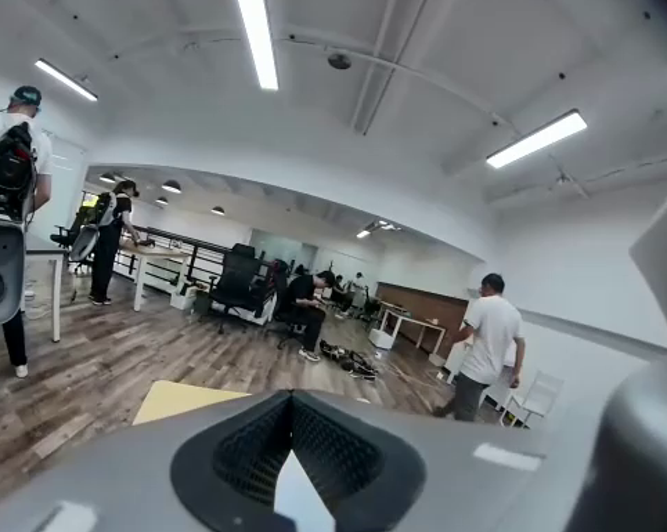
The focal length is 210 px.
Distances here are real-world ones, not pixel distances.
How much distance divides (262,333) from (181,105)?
14.352 ft

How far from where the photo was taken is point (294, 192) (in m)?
3.19

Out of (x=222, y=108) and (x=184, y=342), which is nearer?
(x=184, y=342)

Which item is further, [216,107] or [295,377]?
[216,107]

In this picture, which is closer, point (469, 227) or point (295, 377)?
point (295, 377)

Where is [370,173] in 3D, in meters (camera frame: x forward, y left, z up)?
(3.291, -0.613, 1.480)

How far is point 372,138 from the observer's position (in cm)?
327.7

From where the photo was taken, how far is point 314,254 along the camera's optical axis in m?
5.67

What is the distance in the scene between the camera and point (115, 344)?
44.17 inches

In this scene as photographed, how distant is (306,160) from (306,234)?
251.6 centimetres

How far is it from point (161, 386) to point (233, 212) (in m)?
5.56

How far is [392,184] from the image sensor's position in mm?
3349

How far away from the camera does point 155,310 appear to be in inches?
82.27

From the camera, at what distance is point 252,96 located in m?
2.90

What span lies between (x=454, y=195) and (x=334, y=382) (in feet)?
11.81

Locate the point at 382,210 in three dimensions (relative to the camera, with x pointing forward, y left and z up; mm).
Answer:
(3320, -783, 873)

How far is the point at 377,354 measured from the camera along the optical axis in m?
3.65

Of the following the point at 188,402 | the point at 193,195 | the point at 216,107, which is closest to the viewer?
the point at 188,402

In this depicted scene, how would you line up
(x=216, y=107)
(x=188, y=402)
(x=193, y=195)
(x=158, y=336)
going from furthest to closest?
1. (x=193, y=195)
2. (x=216, y=107)
3. (x=158, y=336)
4. (x=188, y=402)

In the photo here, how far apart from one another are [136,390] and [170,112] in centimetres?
453.9

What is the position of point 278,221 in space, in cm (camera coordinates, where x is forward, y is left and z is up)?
(532.4, 140.7, 118.9)

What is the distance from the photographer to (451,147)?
119.72 inches

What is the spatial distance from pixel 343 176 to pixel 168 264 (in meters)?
3.32
